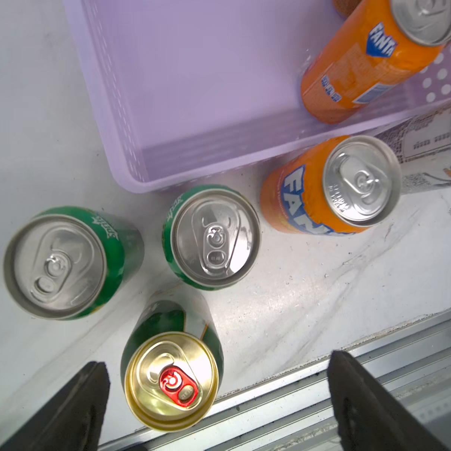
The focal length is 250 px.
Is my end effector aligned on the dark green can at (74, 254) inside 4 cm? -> nope
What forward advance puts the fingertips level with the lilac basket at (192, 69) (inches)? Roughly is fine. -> 9 in along the approach axis.
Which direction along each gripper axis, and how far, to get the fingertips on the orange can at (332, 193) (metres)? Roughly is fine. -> It's 0.08 m to the right, 0.03 m up and 0.09 m forward.
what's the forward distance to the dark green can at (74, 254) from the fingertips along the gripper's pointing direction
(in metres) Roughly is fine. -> About 0.06 m along the axis.
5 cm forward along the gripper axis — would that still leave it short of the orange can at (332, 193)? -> yep
